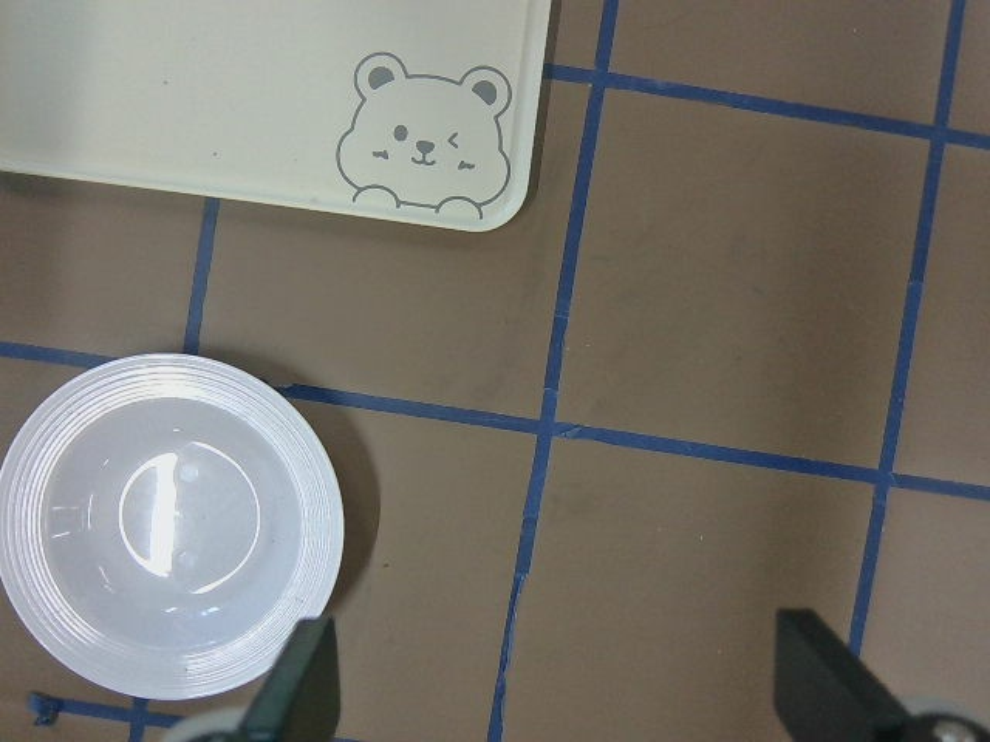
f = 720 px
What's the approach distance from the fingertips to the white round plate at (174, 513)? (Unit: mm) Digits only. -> 319
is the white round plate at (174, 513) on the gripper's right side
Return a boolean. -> False
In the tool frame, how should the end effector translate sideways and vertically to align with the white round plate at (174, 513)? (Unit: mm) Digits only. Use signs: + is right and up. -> (-233, -68)
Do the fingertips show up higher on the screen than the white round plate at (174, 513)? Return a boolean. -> False
